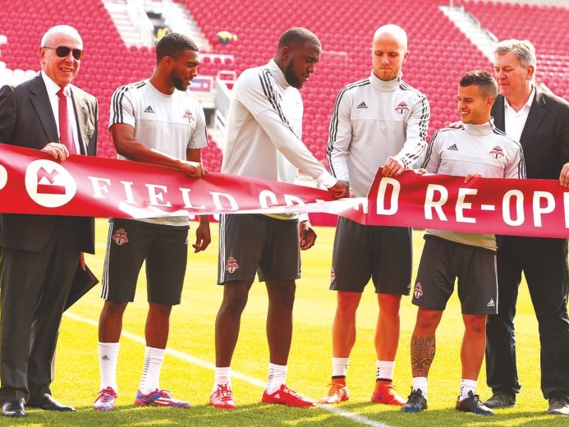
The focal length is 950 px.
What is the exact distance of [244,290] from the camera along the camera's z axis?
18.3 ft

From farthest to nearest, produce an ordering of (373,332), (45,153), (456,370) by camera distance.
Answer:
(373,332) → (456,370) → (45,153)

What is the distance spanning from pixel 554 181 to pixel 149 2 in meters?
30.0

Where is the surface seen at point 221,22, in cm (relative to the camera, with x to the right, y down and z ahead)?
(-217, -655, 3263)

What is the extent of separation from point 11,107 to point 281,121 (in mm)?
1505

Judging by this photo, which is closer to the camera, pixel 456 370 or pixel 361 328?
pixel 456 370

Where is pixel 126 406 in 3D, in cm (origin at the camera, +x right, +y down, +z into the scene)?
(-90, 110, 541)

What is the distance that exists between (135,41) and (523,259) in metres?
26.8

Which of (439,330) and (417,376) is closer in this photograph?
(417,376)

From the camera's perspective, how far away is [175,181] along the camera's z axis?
5572 mm

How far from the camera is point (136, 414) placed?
521 centimetres

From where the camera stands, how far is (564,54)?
117 feet

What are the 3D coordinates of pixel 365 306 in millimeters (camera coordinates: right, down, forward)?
(925, 1061, 10826)

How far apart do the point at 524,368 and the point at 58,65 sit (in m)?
4.25

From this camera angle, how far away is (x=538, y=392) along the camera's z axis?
20.8 ft

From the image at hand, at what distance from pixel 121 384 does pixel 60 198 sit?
154cm

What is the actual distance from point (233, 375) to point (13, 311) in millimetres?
1974

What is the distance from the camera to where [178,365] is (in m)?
6.96

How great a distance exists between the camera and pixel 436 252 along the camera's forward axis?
5611 mm

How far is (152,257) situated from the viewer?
5.44m

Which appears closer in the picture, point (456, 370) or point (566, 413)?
point (566, 413)

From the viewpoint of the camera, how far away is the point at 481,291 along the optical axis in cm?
553

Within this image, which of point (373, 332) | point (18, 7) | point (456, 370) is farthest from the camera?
point (18, 7)
